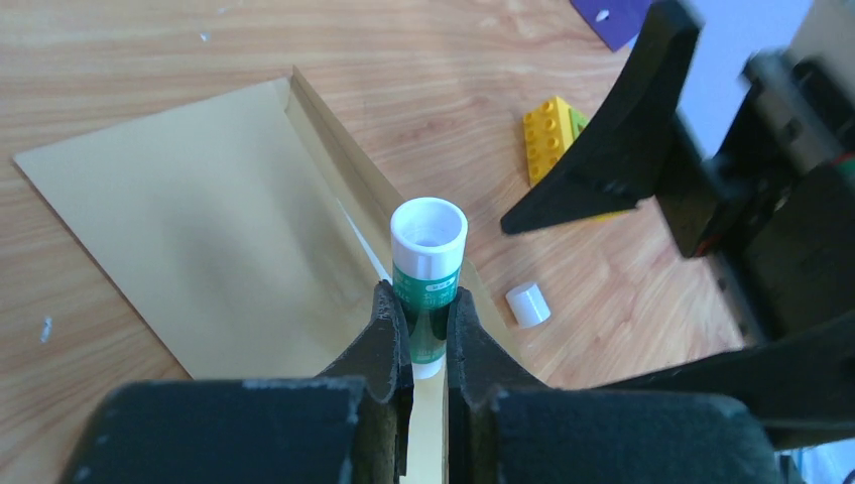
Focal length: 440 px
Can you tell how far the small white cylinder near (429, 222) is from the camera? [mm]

115 millimetres

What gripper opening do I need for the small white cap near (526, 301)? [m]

0.019 metres

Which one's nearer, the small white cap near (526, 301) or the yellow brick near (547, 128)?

The small white cap

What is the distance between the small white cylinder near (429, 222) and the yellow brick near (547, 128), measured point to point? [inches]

9.0 inches

